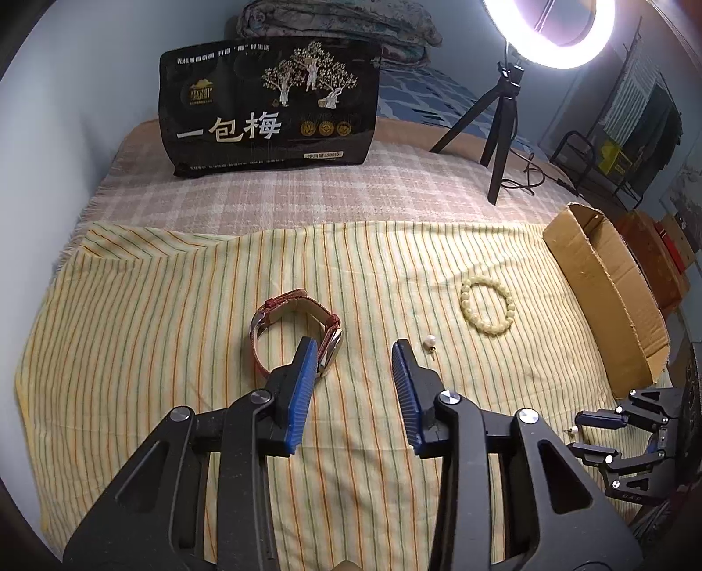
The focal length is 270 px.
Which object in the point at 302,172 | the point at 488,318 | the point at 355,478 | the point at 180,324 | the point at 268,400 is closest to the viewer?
the point at 268,400

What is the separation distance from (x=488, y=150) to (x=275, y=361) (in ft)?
1.425

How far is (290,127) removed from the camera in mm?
248

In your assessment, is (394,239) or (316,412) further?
(394,239)

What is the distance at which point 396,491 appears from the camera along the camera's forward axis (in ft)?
0.417

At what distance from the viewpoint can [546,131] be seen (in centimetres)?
150.3

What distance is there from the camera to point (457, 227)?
0.268 meters

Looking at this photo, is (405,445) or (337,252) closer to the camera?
(405,445)

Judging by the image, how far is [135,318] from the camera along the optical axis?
15.0 centimetres

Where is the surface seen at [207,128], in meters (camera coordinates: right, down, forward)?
(-0.146, -0.150, 0.215)

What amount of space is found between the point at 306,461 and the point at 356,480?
0.032 meters

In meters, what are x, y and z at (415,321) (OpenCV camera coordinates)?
(0.048, 0.034, 0.201)

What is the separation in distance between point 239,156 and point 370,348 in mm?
231

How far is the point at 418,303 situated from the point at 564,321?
18.4 centimetres

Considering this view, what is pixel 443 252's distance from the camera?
0.247 metres

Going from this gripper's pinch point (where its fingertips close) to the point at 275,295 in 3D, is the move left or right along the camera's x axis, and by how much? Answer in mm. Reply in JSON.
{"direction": "left", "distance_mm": 55}

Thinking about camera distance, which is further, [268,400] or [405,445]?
[405,445]

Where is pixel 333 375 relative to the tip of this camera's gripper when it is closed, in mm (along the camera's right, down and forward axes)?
(-12, 28, 36)

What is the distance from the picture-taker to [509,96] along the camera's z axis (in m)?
0.250

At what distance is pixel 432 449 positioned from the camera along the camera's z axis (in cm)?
6.3

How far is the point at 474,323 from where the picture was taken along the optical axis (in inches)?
8.26

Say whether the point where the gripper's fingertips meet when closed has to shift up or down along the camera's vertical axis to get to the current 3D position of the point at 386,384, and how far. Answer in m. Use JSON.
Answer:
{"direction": "down", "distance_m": 0.036}

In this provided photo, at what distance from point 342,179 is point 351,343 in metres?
0.184

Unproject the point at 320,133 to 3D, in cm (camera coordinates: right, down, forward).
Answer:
(-3.4, -15.5, 26.2)

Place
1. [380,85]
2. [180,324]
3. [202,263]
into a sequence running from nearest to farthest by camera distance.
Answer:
[180,324], [202,263], [380,85]

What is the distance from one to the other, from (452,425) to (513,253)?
26.3 cm

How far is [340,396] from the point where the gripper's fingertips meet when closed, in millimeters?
49
